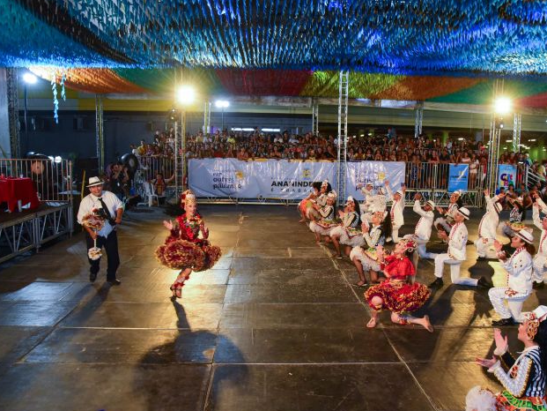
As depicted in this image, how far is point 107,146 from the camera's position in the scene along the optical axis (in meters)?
28.4

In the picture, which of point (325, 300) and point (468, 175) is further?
point (468, 175)

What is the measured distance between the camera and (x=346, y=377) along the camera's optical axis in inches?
185

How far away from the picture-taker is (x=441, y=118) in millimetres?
28591

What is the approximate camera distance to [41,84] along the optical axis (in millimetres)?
24013

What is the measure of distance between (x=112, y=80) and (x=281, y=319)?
50.5 feet

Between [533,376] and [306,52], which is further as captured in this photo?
[306,52]

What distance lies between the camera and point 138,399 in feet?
14.3

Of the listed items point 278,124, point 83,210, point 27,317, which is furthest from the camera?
point 278,124

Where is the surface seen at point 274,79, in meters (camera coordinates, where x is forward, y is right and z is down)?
(18.19, 0.06, -5.19)

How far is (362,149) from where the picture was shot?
1992 cm

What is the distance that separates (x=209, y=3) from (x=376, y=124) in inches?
854

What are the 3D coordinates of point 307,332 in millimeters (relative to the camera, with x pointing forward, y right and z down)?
(5925, 471, 1715)

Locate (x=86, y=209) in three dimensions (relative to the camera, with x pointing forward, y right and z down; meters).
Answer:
(7.84, -3.24, 0.07)

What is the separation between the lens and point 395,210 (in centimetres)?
1132

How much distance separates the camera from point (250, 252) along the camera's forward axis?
415 inches

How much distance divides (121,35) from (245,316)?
7430mm

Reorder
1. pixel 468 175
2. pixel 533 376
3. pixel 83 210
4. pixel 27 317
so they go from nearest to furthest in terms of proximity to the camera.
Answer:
1. pixel 533 376
2. pixel 27 317
3. pixel 83 210
4. pixel 468 175

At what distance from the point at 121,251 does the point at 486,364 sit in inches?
352

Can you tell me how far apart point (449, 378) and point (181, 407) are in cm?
284

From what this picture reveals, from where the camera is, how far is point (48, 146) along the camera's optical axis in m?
28.7

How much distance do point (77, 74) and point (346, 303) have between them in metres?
14.2

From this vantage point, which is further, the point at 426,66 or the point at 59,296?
the point at 426,66
